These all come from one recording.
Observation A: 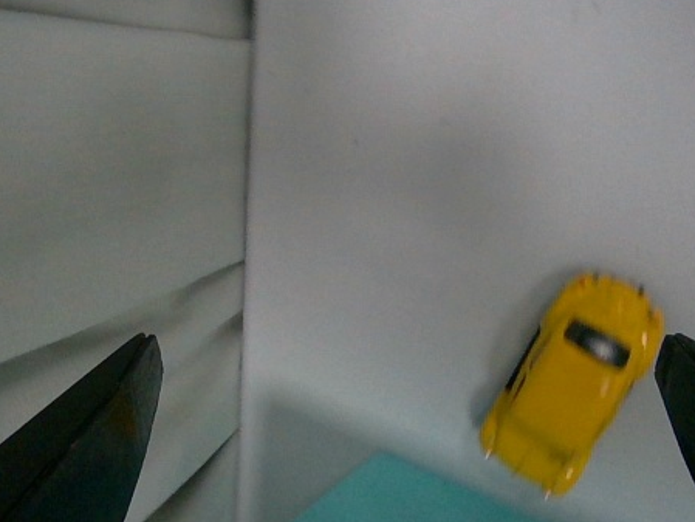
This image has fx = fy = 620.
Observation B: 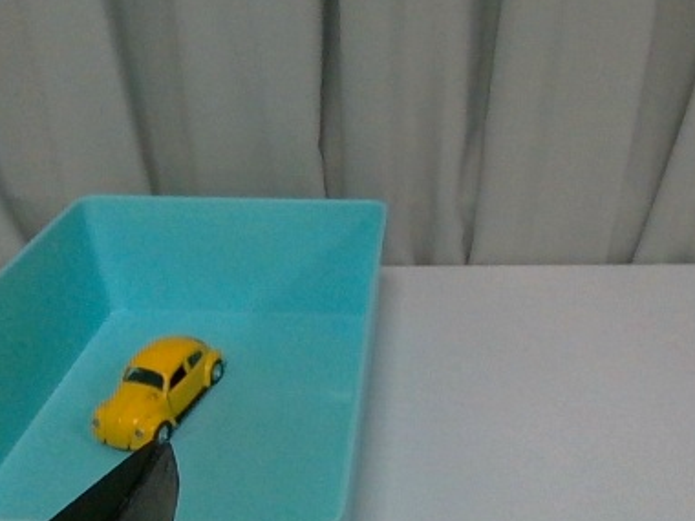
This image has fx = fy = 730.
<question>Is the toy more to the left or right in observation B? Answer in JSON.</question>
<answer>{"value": "left"}</answer>
